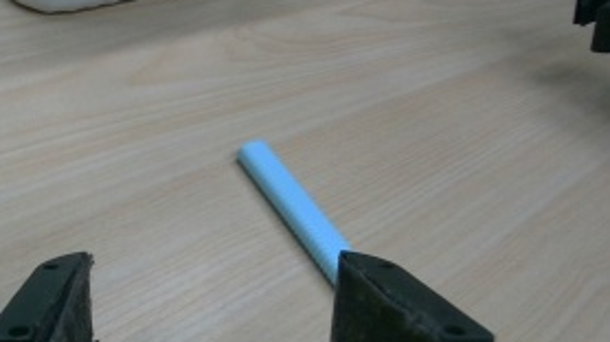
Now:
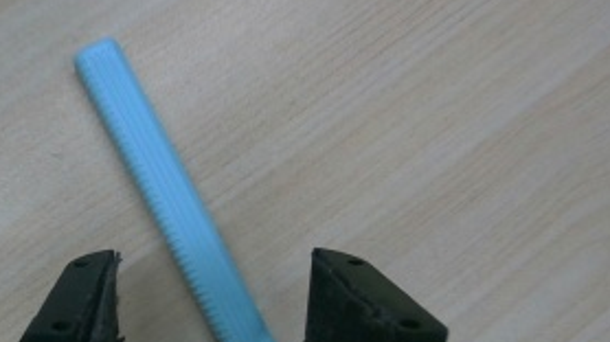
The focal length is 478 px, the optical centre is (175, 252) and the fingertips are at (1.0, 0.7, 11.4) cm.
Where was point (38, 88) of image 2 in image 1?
[211, 166]
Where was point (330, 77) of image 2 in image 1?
[400, 185]
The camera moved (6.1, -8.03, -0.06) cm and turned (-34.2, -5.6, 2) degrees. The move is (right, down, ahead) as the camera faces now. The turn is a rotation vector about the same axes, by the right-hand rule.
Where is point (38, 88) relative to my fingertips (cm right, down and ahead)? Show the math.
Match in image 1: (211, 166)
Lens distortion: small
With the camera's turn undone = (211, 166) rotated by (34.2, 5.6, -2) degrees = (272, -224)
Shift in y = -224 − 88 = -312 px
Pixels from centre = -224 − 252 = -476 px
Depth = (focal length × move down − pixels from centre × move ahead) ÷ shift = (478 × (-8.03) − (-476) × (-0.06)) ÷ (-312) = (-3838.34 − 28.56) ÷ (-312) = -3866.9 ÷ (-312) = 12.4 cm
Right of the camera = (x − centre x) × depth ÷ focal length = (38 − 175) × 12.4 ÷ 478 = -3.6 cm
Down from the camera = (y − centre y) × depth ÷ focal length = (88 − 252) × 12.4 ÷ 478 = -4.3 cm
Offset = (right, down, depth) − fingertips = (-3.6, -4.3, 12.4) − (1.0, 0.7, 11.4) = (-4.6, -5.0, 1.0) cm
Is that point where the fingertips would close? no
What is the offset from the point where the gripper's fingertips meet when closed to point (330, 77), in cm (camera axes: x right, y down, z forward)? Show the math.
Match in image 1: (400, 185)
Lens distortion: small
With the camera's turn undone = (400, 185) rotated by (34.2, 5.6, -2) degrees = (547, -215)
Shift in y = -215 − 77 = -292 px
Pixels from centre = -215 − 252 = -467 px
Depth = (focal length × move down − pixels from centre × move ahead) ÷ shift = (478 × (-8.03) − (-467) × (-0.06)) ÷ (-292) = (-3838.34 − 28.02) ÷ (-292) = -3866.36 ÷ (-292) = 13.2 cm
Right of the camera = (x − centre x) × depth ÷ focal length = (330 − 175) × 13.2 ÷ 478 = 4.3 cm
Down from the camera = (y − centre y) × depth ÷ focal length = (77 − 252) × 13.2 ÷ 478 = -4.8 cm
Offset = (right, down, depth) − fingertips = (4.3, -4.8, 13.2) − (1.0, 0.7, 11.4) = (3.3, -5.5, 1.8) cm
Is that point where the fingertips would close? no
